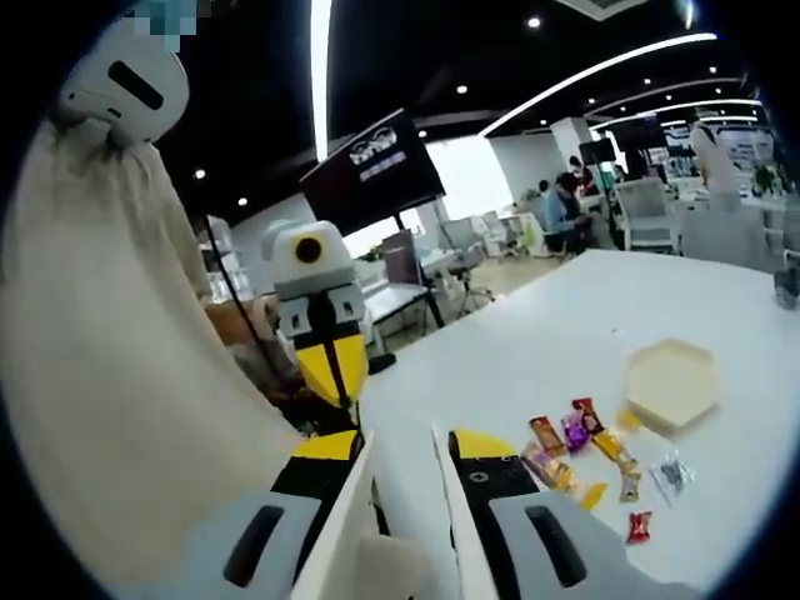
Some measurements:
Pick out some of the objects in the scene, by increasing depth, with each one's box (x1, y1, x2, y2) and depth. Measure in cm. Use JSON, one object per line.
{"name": "purple candy packet", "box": [561, 411, 590, 454], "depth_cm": 28.9}
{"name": "red candy packet", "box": [571, 398, 605, 436], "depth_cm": 29.8}
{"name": "red candy packet", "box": [530, 416, 568, 458], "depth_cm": 34.3}
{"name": "black tv screen", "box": [300, 110, 444, 235], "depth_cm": 85.4}
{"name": "white desk", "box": [365, 284, 444, 354], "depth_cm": 108.4}
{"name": "black monitor", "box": [579, 139, 616, 165], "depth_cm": 249.7}
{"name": "white desk", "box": [579, 194, 605, 211], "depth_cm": 283.1}
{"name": "white office chair", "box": [440, 219, 495, 319], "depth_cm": 314.2}
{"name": "white office chair", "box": [482, 211, 521, 261], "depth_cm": 434.8}

